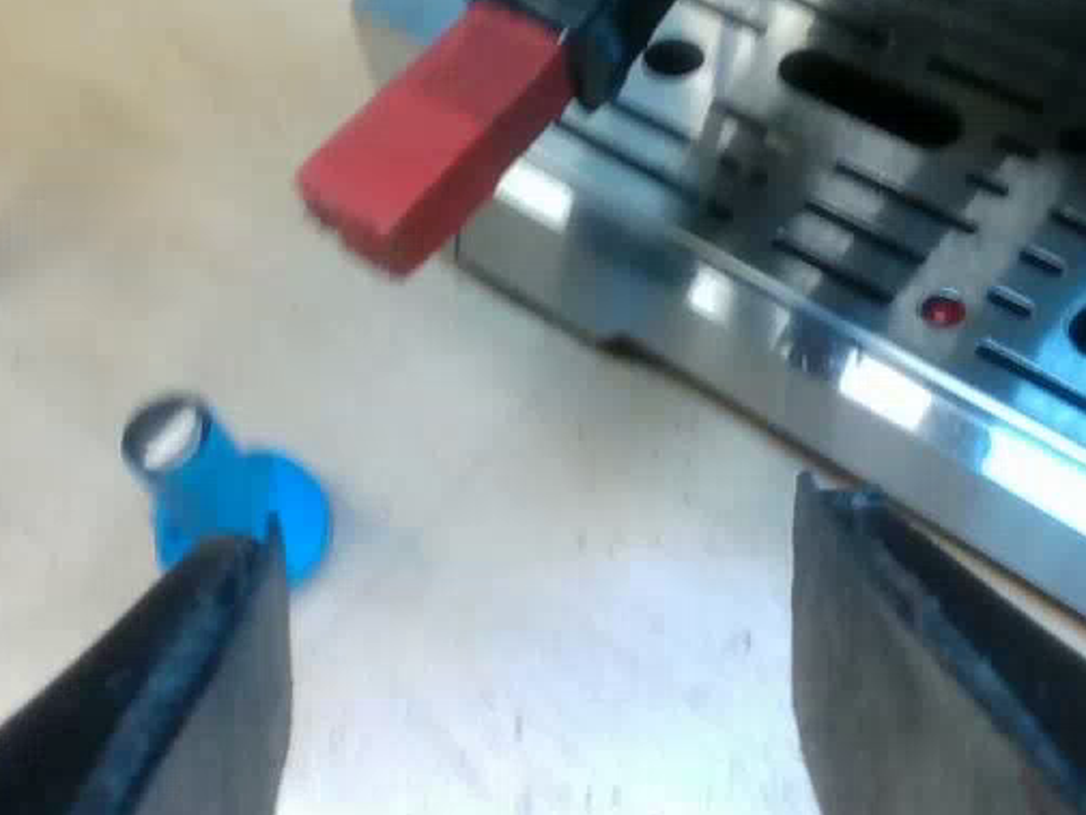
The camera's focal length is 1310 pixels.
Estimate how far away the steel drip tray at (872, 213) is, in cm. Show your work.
True span: about 13.4 cm
Edges: (826, 455), (1064, 59)
Span in the image = sqrt((1064 - 826)^2 + (455 - 59)^2) = 462 px
Distance = focal length * true span / span in the image = 1310 * 13.4 / 462 = 38.0 cm
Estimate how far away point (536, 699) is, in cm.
35.3
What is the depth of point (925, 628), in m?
0.092
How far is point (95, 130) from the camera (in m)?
0.494
